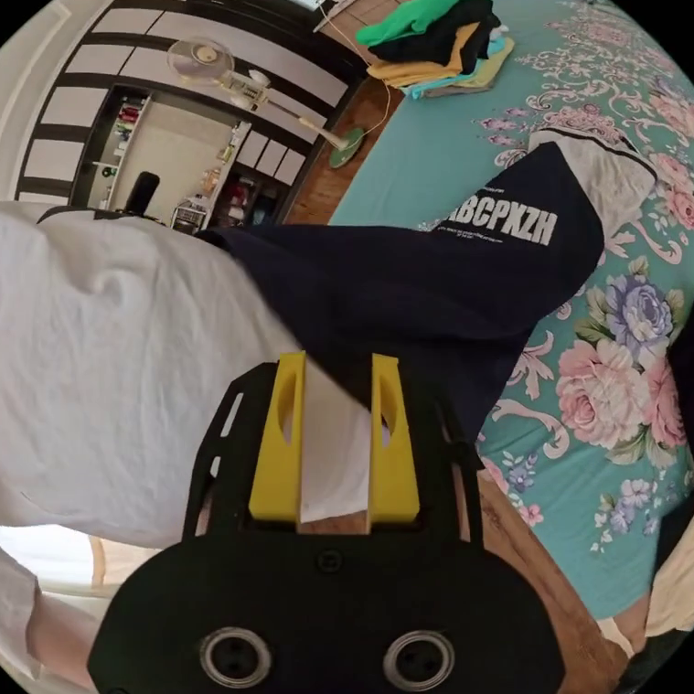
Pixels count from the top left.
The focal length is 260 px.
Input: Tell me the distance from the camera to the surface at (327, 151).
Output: 7.2 feet
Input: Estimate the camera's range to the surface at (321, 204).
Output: 6.9 feet
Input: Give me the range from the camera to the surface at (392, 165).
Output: 2.1 feet
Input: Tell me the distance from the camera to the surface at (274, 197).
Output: 8.4 feet
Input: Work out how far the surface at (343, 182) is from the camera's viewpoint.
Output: 6.2 feet
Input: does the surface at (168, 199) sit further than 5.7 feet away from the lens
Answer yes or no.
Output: yes
